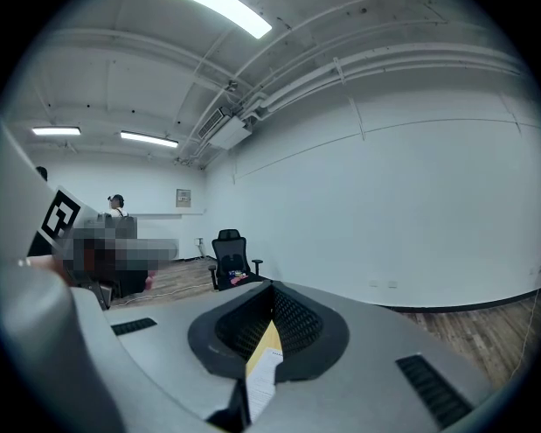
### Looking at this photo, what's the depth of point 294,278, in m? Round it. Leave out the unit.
1.90

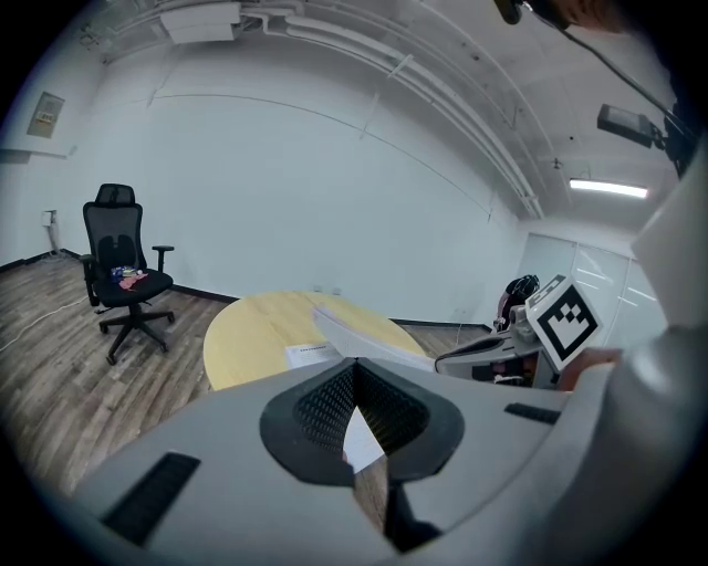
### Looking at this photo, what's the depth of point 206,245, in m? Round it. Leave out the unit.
1.31

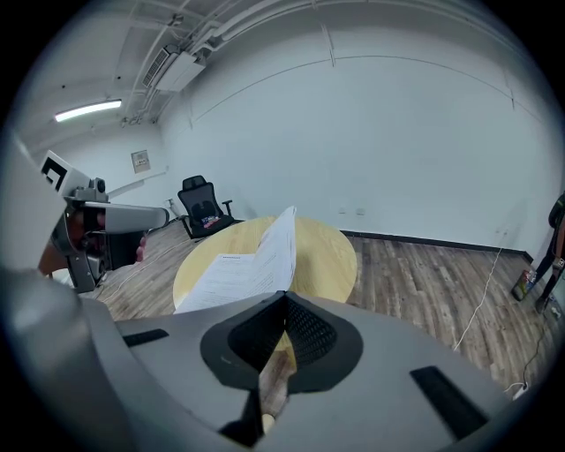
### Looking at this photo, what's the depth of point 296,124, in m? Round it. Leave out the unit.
1.30

